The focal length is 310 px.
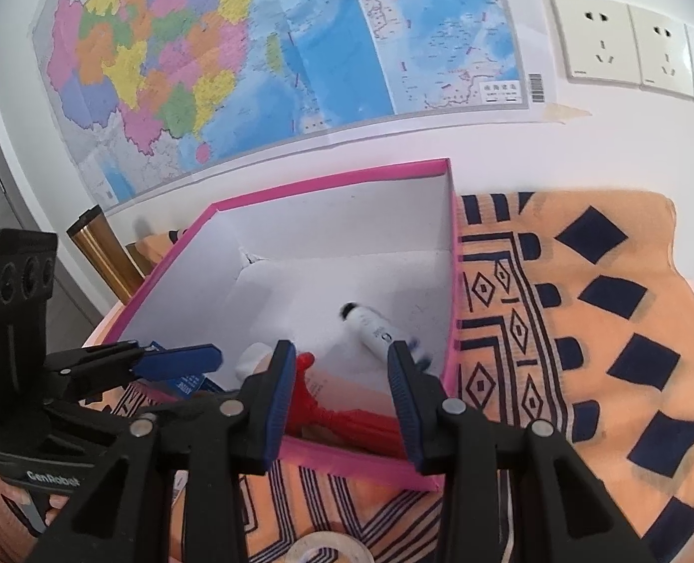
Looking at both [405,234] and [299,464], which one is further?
[405,234]

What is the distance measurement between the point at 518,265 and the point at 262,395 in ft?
0.937

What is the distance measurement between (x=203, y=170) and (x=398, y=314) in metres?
0.344

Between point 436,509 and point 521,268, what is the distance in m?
0.236

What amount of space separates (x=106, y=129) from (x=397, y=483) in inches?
26.84

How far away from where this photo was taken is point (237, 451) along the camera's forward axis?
0.214 ft

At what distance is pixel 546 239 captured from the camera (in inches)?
10.28

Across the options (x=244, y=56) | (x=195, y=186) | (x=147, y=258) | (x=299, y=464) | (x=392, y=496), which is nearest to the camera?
(x=392, y=496)

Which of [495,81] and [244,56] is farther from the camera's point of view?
[244,56]

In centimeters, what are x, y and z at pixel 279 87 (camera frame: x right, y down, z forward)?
(-7.2, -21.1, 27.9)

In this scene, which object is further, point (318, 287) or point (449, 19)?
point (318, 287)

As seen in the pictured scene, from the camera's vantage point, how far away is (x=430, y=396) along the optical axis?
0.086 m

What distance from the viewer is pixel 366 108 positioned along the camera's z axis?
0.271 meters

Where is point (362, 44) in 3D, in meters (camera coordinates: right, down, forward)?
(0.016, -0.221, 0.224)

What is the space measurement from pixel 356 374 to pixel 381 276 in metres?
0.114

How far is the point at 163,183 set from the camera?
444mm

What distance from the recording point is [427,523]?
0.143m

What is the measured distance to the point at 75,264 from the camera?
3.346ft

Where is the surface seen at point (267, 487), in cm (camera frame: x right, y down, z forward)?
(-6.0, 16.0, 19.2)

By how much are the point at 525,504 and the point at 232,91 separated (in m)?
0.412

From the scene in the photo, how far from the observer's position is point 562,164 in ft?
0.761

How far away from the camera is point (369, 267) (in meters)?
0.335

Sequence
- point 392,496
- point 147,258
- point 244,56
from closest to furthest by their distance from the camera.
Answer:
point 392,496 < point 244,56 < point 147,258
